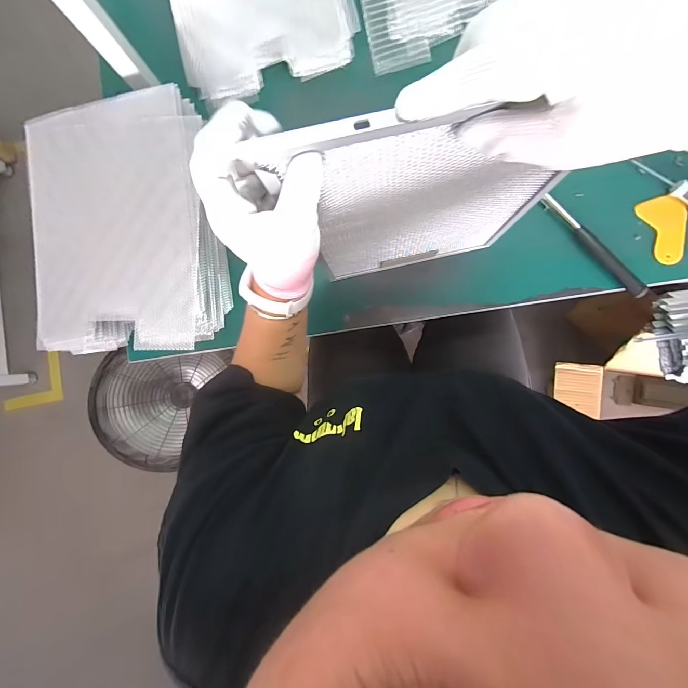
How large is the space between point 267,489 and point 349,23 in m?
0.672

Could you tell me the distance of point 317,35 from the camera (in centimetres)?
52.1

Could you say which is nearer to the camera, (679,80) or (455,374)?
(679,80)

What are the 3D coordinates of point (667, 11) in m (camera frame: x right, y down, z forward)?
(0.146, -0.150, 0.148)

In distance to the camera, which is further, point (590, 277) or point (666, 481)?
point (590, 277)

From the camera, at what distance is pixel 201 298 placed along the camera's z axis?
460 millimetres

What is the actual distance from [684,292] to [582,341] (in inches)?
14.44

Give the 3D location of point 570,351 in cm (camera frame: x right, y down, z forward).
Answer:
(81.0, 2.5, 117.3)

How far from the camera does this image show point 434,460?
25.6cm

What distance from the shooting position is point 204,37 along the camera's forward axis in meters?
0.522

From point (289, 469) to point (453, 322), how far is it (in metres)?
0.505

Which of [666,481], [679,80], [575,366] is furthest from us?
[575,366]

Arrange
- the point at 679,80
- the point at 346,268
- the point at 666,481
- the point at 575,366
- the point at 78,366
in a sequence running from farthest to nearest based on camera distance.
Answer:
the point at 78,366, the point at 575,366, the point at 346,268, the point at 666,481, the point at 679,80

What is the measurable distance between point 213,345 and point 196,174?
343 millimetres

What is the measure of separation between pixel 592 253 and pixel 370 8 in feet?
1.670

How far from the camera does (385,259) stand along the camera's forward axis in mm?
480

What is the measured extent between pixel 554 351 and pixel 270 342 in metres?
1.220

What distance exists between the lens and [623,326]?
987 mm

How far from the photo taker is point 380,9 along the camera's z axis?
50.7 centimetres

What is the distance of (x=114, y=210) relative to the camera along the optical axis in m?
0.478

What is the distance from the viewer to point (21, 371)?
131.9 centimetres

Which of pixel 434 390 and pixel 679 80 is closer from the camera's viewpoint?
pixel 679 80

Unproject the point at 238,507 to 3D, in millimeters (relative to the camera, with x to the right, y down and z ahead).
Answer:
(-79, 123, 246)
